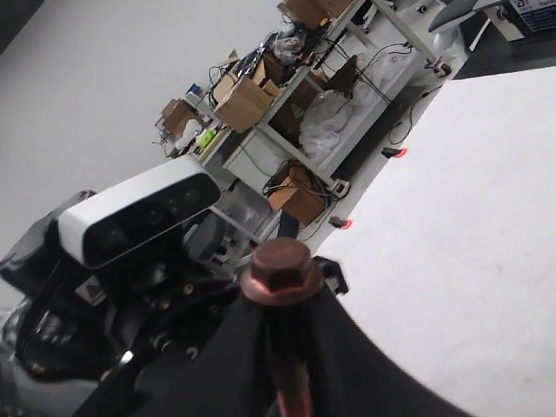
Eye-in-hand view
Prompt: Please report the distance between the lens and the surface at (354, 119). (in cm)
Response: roughly 240 cm

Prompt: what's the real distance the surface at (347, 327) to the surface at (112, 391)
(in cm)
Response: roughly 16 cm

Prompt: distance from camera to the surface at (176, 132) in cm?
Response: roughly 362 cm

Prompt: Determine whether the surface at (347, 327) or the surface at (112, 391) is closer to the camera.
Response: the surface at (347, 327)

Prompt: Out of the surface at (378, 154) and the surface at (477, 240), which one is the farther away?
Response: the surface at (378, 154)

